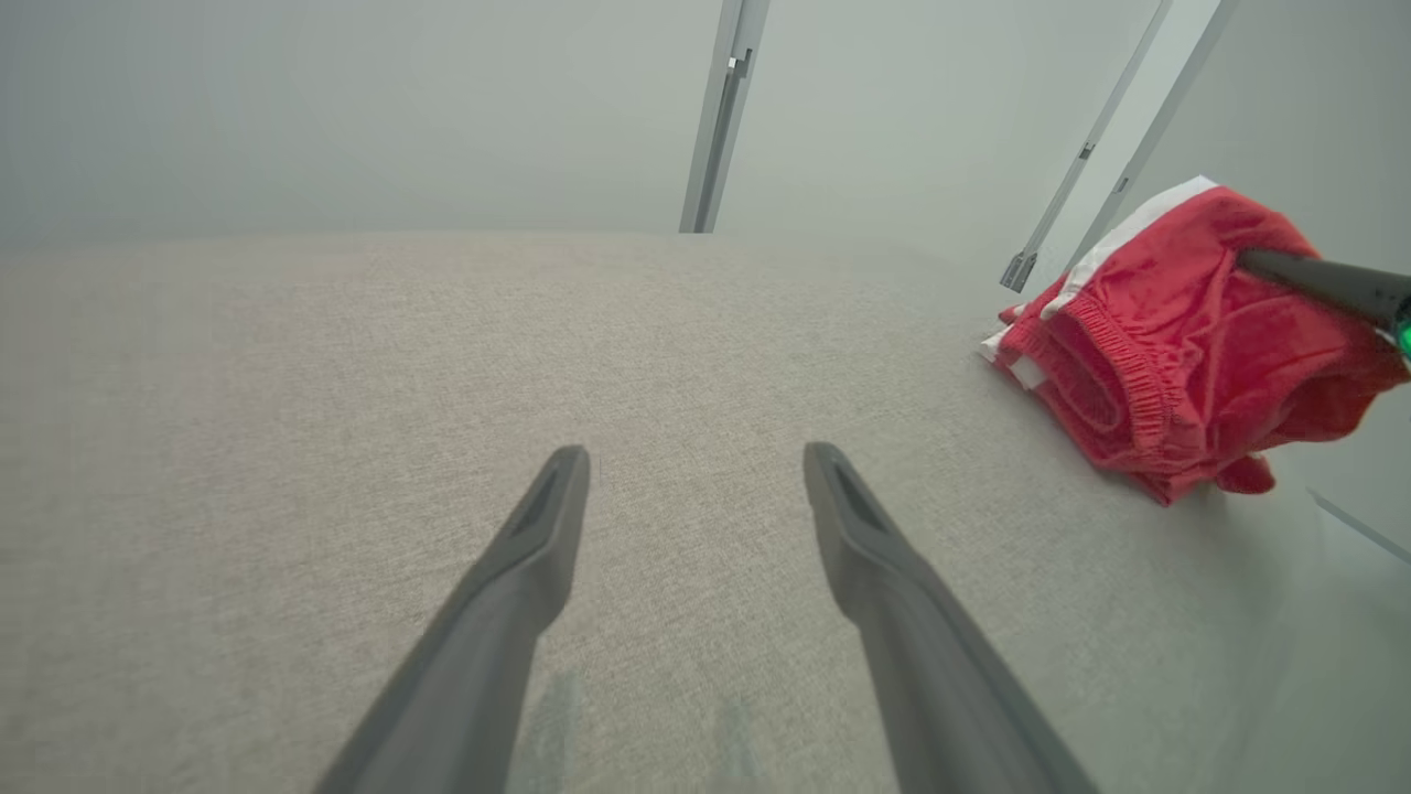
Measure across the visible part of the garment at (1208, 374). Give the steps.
True size ~ 14.4 cm
Endpoints: (1099, 241), (1268, 448)
Size in pixels = sqrt((1268 - 1099)**2 + (448 - 241)**2) = 267 px
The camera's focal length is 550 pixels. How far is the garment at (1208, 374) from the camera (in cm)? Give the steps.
Distance from the camera = focal length * true size / size in pixels = 550 * 14.4 / 267 = 29.7 cm
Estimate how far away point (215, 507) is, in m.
0.159
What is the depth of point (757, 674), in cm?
16.2
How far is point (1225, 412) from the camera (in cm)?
28.0
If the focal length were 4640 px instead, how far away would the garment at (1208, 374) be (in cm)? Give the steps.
Distance from the camera = focal length * true size / size in pixels = 4640 * 14.4 / 267 = 250.2 cm
